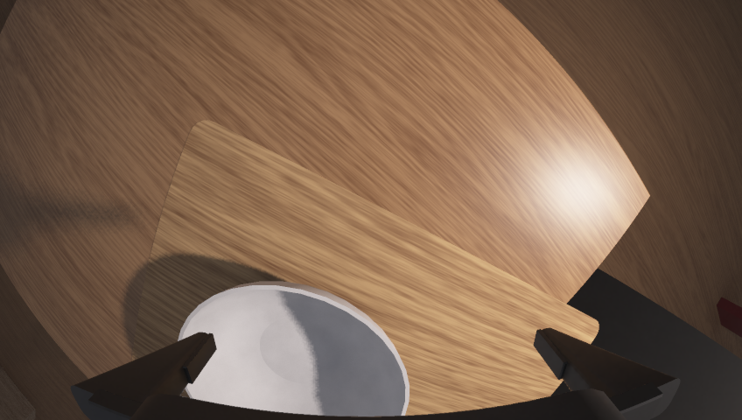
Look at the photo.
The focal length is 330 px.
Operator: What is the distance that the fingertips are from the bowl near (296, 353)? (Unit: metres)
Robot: 0.199 metres
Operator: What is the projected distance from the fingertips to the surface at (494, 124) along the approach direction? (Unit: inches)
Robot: 6.2 inches
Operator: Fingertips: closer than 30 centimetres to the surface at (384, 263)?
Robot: yes
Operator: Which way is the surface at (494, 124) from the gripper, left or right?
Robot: right
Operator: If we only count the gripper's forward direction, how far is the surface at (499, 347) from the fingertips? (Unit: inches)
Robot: 6.1 inches
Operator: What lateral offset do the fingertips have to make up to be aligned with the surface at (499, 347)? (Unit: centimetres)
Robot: right by 11.7 centimetres
